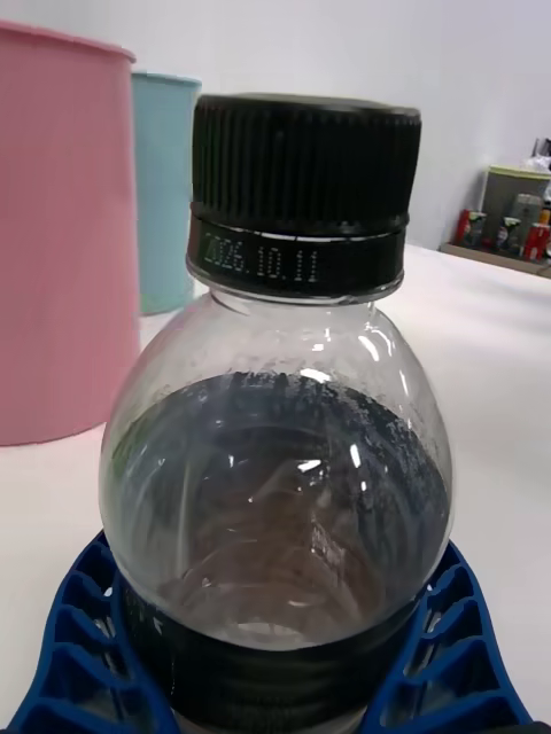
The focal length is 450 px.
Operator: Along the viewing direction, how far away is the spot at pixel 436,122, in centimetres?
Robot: 111.5 centimetres
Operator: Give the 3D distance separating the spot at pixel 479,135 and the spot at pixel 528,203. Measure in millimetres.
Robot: 279 millimetres
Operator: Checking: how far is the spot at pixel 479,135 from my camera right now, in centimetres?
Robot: 133.9 centimetres
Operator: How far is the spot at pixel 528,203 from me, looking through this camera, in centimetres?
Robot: 143.3 centimetres
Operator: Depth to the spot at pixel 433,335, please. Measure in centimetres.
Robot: 50.5 centimetres
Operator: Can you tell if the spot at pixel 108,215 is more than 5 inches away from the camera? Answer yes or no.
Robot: yes
